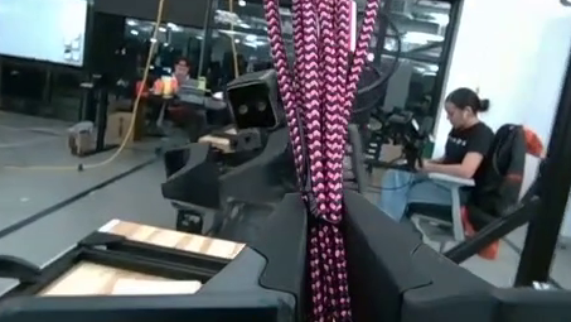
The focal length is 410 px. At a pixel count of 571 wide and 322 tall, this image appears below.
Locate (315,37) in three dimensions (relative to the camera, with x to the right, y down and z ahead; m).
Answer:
(0.008, -0.032, 0.103)

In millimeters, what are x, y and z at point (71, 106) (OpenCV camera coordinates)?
(-2568, -650, 4815)

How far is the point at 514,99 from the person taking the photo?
4197 mm

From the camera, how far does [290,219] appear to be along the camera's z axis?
0.292 ft

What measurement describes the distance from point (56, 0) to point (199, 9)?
5.042 ft

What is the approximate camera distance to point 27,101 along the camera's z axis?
475.9 cm

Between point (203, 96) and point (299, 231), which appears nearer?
point (299, 231)

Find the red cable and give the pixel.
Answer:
(318, 76)

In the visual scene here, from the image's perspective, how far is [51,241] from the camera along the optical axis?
2446 millimetres

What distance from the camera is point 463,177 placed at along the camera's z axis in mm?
2341

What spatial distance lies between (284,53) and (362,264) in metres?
0.056

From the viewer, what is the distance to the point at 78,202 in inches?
120.98

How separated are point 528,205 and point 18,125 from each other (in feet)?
18.388

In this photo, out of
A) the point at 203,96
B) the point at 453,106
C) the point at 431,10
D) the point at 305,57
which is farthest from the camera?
the point at 431,10

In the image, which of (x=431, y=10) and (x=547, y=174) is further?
(x=431, y=10)

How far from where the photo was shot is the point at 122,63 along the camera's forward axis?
4326 millimetres

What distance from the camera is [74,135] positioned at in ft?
13.830

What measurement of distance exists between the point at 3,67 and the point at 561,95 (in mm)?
5606
